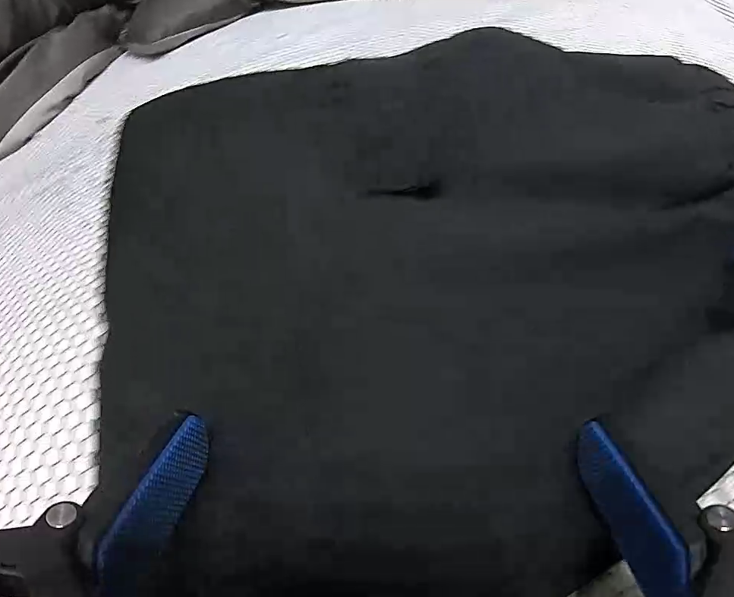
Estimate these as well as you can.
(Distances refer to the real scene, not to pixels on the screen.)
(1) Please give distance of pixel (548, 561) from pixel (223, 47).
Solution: roughly 60.2 centimetres
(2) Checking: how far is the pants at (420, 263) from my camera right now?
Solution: roughly 18.3 centimetres
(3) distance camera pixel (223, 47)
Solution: roughly 50.7 centimetres
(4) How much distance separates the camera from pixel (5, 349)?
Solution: roughly 21.4 centimetres
